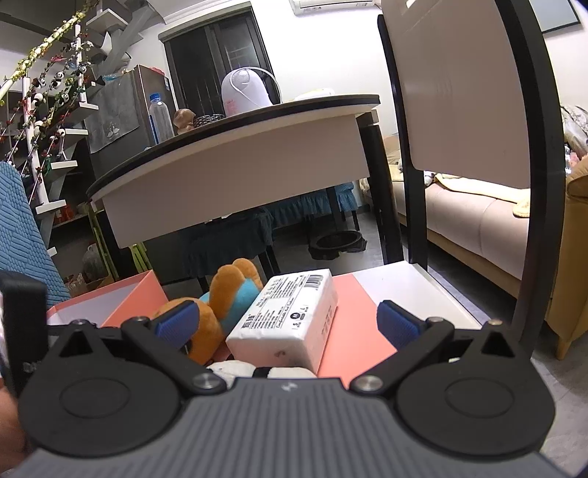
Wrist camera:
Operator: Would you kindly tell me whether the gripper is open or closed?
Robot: The gripper is open.
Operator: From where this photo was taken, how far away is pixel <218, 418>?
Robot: 4.4 centimetres.
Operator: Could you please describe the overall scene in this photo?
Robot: The photo shows a cluttered indoor room seen from above a black gripper. A printed white box, a plush-looking orange and blue item and a coral-coloured container sit in front of it. Behind them are pale panels with black edges, shelves with a decorative garland, and what looks like a bed or couch on the right.
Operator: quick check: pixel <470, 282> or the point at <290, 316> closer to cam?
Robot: the point at <290, 316>
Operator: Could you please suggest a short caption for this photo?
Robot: Robot gripper in a cluttered room
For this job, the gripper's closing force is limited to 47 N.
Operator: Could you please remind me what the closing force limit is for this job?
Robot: The closing force limit is 47 N.
